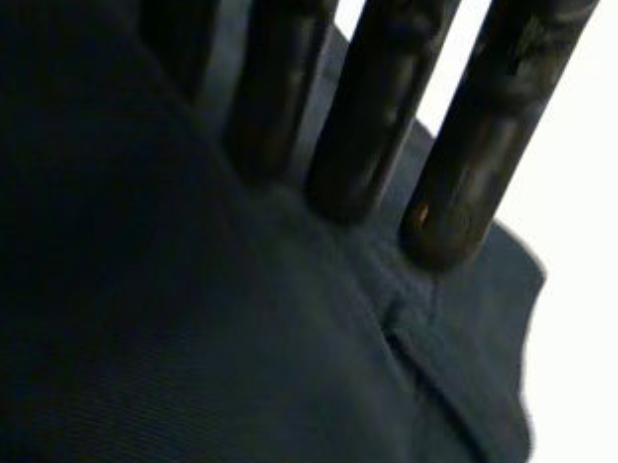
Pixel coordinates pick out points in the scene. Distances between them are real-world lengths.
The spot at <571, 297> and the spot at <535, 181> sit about 6.0 cm from each other.
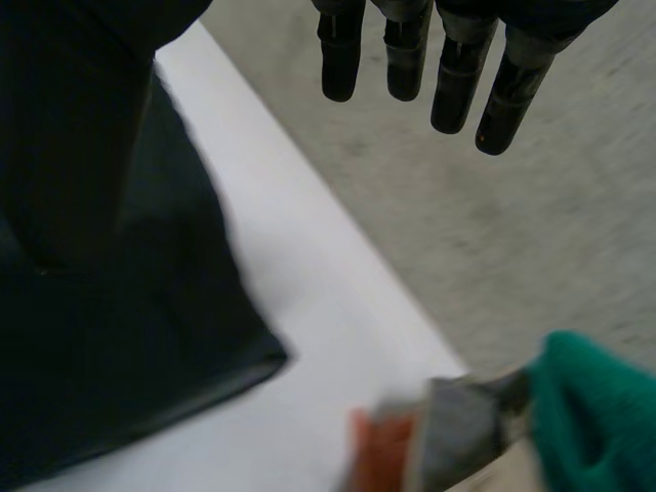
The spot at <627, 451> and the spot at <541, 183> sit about 43.4 cm from each other.
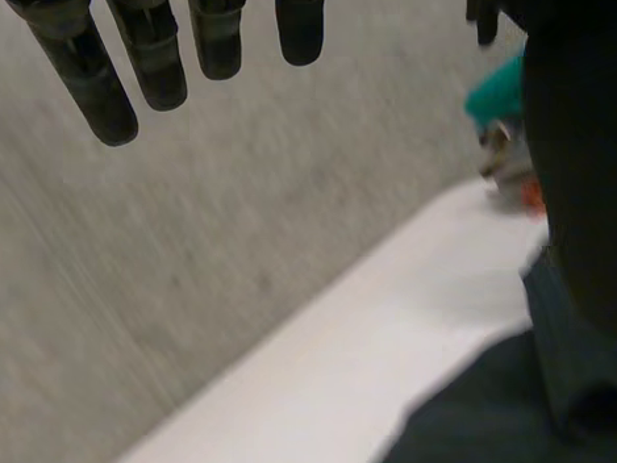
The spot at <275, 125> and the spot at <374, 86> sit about 23.6 cm from each other.
